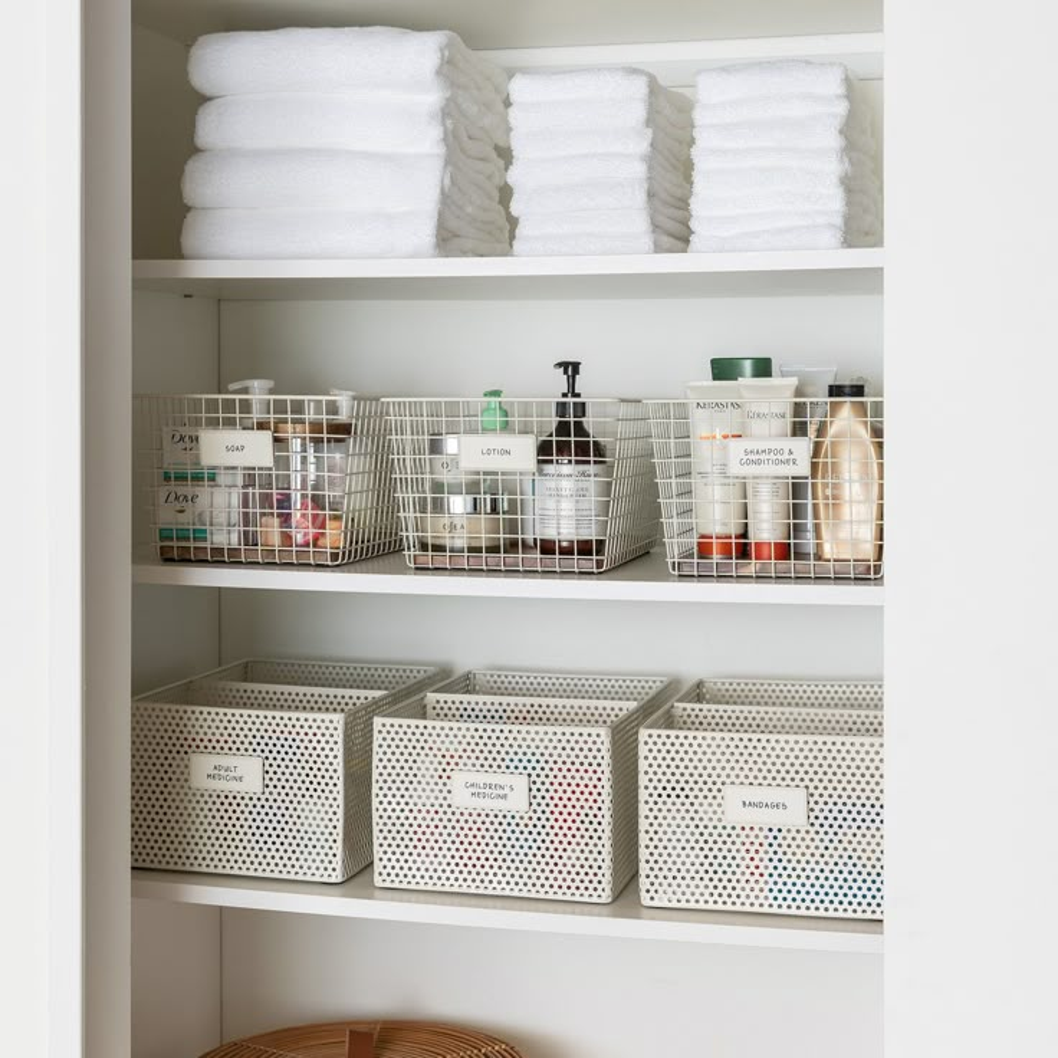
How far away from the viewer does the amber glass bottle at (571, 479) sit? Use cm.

233.4 centimeters.

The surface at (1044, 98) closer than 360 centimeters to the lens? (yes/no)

Yes

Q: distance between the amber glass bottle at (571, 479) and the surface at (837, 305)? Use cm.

My estimate is 45.0 centimeters.

